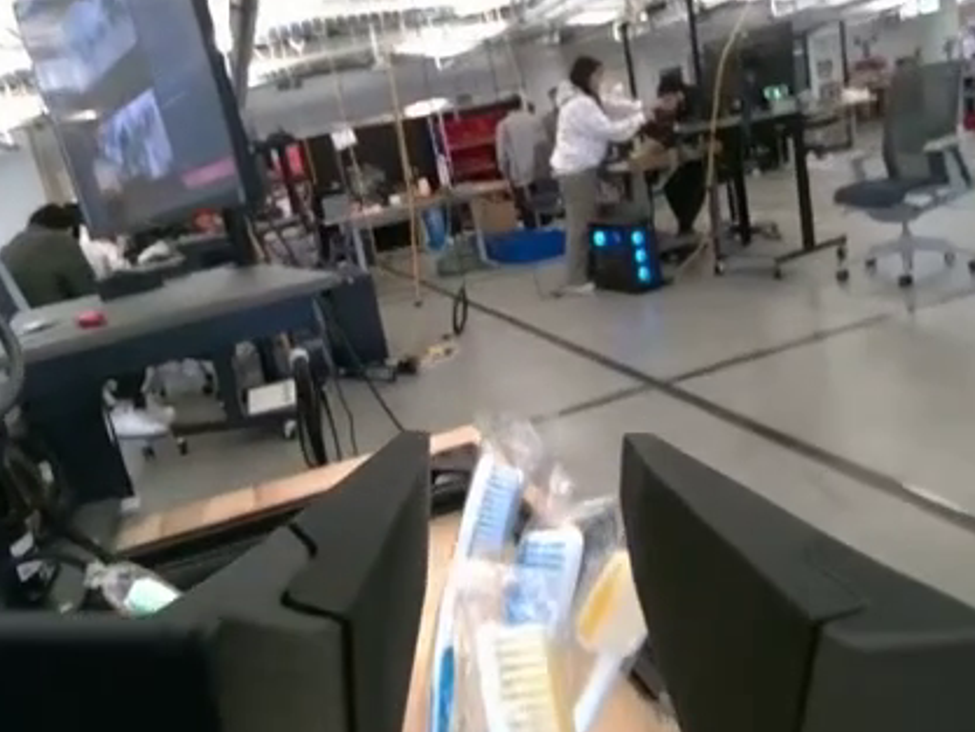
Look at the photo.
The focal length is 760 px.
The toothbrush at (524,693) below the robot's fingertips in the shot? yes
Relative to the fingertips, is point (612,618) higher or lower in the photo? lower
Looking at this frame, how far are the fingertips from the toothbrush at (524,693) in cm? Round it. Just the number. 7
